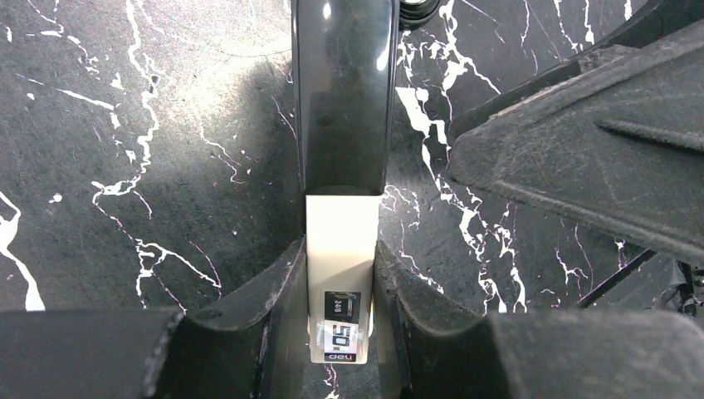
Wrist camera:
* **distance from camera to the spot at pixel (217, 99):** 15.9 centimeters
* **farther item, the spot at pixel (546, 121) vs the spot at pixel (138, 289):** The spot at pixel (138, 289)
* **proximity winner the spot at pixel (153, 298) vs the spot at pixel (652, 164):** The spot at pixel (652, 164)
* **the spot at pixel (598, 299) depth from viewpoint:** 27.4 centimeters
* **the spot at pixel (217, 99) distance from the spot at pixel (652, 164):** 15.3 centimeters
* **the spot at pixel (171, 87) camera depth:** 15.1 centimeters
